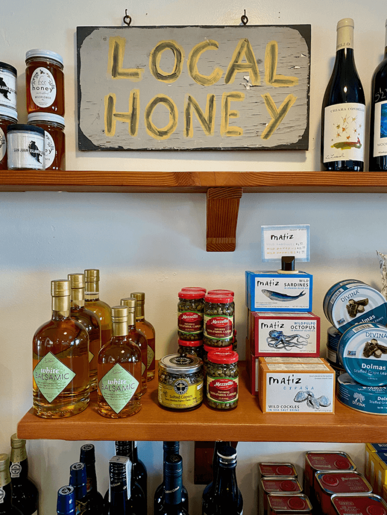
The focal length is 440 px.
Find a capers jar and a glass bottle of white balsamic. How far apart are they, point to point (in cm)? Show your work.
Capers jar: at (222, 379), depth: about 74.5 cm
Glass bottle of white balsamic: at (60, 360), depth: about 72.6 cm
Gap across the image: about 27.0 cm
Depth gap = 74.5 - 72.6 = 1.9 cm
Distance = sqrt(gap across the image^2 + depth gap^2) = sqrt(27.0^2 + 1.9^2) = 27.1 cm
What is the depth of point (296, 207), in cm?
92.9
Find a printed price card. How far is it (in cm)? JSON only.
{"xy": [285, 242], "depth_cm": 82.0}
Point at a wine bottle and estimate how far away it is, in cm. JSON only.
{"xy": [343, 108], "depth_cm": 78.3}
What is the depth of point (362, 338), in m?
0.760
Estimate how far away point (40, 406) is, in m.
0.735
